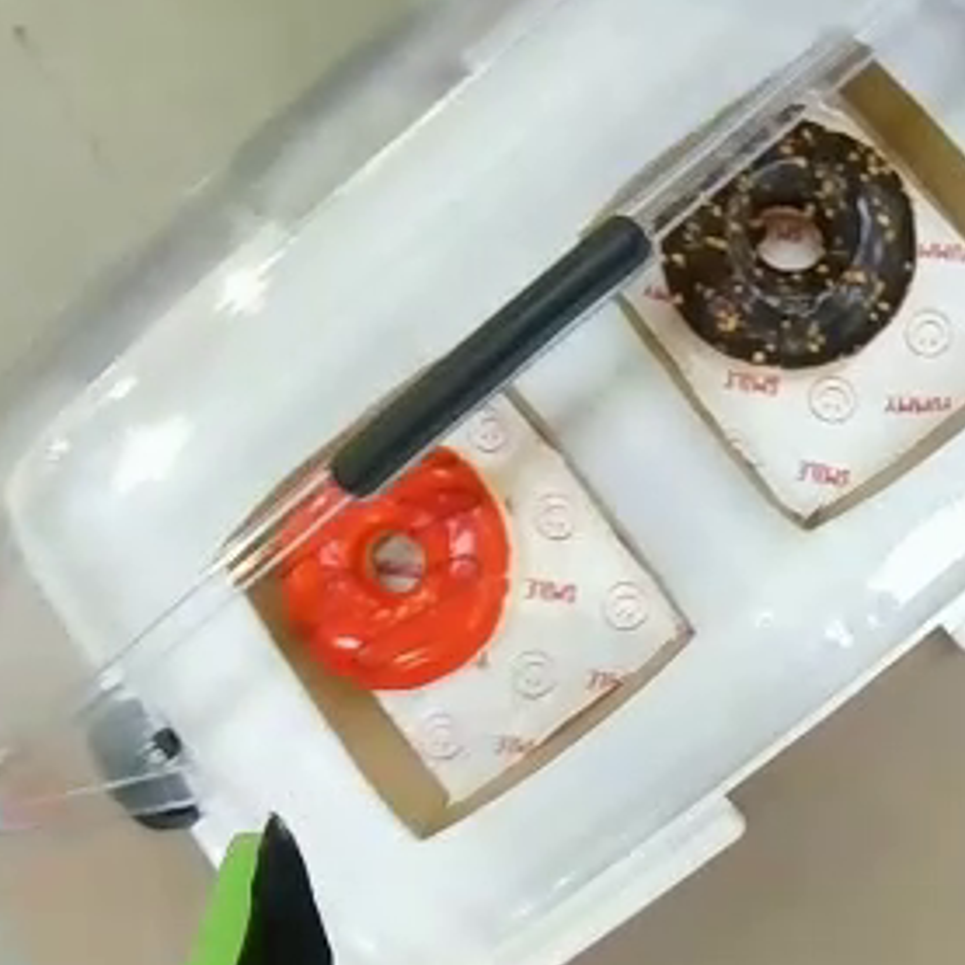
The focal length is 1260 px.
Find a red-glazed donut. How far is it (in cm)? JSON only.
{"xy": [398, 576], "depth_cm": 46.4}
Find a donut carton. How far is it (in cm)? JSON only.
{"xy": [823, 430], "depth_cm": 44.7}
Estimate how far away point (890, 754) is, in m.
0.444
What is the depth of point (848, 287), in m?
0.436
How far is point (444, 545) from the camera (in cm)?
45.5
